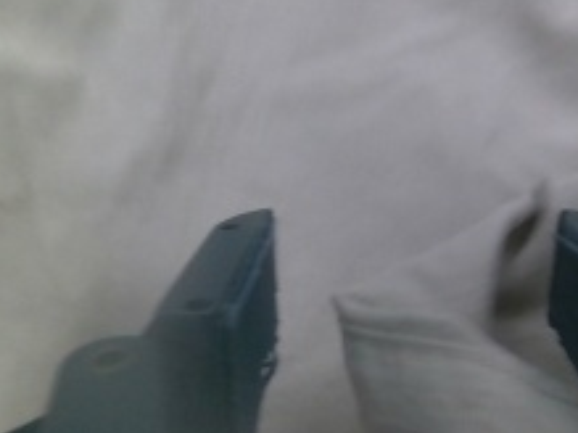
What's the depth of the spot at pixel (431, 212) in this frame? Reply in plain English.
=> The distance from the camera to the spot at pixel (431, 212) is 16.3cm.
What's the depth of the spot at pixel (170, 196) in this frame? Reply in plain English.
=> The distance from the camera to the spot at pixel (170, 196) is 16.6cm.
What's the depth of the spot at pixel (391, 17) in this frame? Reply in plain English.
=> The distance from the camera to the spot at pixel (391, 17) is 19.8cm.
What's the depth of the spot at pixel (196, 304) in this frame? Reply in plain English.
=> The distance from the camera to the spot at pixel (196, 304) is 7.3cm.
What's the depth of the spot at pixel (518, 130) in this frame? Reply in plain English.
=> The distance from the camera to the spot at pixel (518, 130) is 17.5cm.
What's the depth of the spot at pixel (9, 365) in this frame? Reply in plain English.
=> The distance from the camera to the spot at pixel (9, 365) is 12.5cm.
